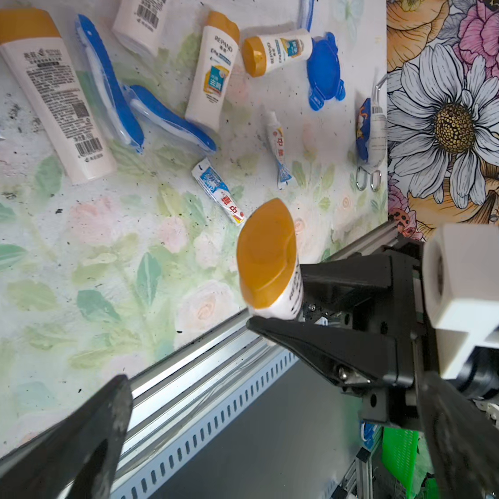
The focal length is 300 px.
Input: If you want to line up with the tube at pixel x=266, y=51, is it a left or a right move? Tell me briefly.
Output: Left, as far as I can tell.
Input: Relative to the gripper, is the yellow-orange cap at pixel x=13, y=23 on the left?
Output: Yes.
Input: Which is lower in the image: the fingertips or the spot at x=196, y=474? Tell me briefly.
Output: In the image, the spot at x=196, y=474 appears lower than the fingertips.
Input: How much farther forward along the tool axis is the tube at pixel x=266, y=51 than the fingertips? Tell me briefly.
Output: Estimated 0.368 meters.
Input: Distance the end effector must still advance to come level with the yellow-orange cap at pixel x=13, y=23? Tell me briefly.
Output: Approx. 0.183 meters.
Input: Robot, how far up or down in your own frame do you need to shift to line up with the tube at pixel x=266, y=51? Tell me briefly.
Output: Jog 0.098 meters up.
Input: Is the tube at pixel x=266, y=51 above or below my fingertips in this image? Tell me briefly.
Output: The tube at pixel x=266, y=51 appears above the fingertips in the image.
